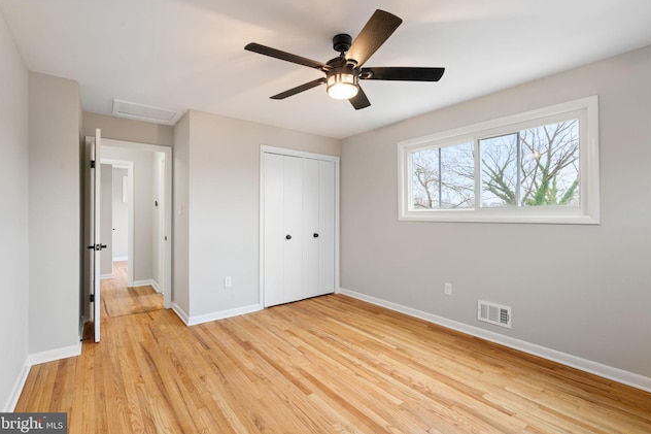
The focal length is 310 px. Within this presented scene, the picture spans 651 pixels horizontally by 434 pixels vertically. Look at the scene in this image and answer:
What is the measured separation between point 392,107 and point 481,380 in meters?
2.69

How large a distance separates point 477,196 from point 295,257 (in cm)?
245

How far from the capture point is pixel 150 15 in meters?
1.81

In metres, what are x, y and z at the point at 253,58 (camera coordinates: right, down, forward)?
(-0.54, -1.19, 2.29)

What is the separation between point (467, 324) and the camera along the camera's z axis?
3202 millimetres

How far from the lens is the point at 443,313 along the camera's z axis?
11.2ft

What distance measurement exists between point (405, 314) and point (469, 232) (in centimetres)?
130

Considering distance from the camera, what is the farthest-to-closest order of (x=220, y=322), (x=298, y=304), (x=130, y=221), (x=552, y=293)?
(x=130, y=221) → (x=298, y=304) → (x=220, y=322) → (x=552, y=293)

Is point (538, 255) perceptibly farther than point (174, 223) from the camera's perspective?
No

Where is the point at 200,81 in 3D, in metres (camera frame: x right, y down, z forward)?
(-1.11, -1.20, 2.71)

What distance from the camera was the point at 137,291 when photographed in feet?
16.0

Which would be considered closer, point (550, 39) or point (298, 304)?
point (550, 39)

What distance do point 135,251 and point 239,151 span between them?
2.93 m

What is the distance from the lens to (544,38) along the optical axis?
80.6 inches

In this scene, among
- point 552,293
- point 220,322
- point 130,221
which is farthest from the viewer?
point 130,221

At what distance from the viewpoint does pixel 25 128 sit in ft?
7.87

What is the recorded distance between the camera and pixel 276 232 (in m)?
4.13

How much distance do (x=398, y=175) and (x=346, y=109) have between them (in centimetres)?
108

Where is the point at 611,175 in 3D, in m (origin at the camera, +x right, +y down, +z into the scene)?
(2.17, -0.31, 2.32)

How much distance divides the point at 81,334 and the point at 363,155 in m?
3.87

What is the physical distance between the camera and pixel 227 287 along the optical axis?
3688 mm

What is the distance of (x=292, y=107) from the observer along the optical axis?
11.0 feet

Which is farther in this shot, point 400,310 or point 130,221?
point 130,221
